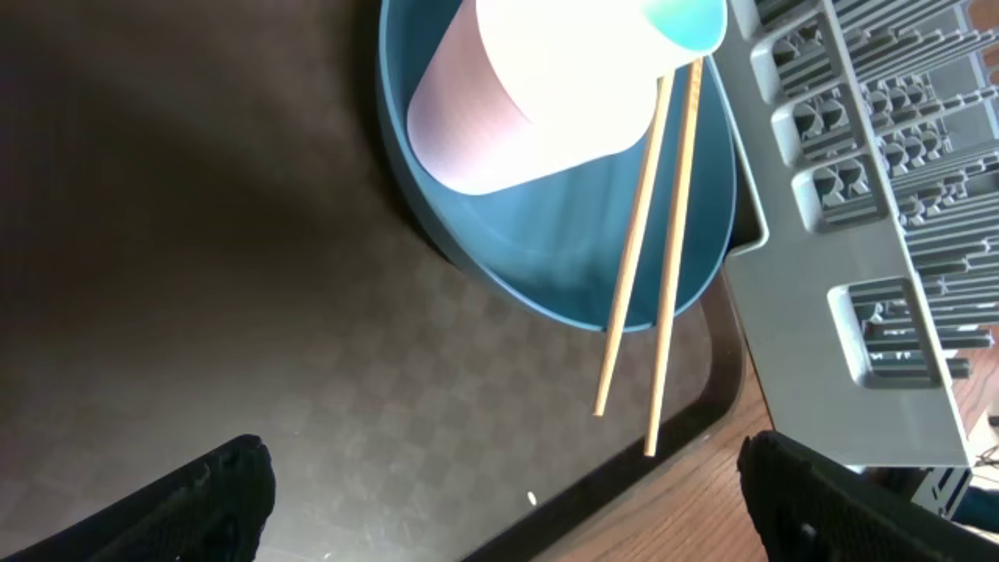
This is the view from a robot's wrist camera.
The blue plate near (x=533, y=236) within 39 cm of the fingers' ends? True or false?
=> True.
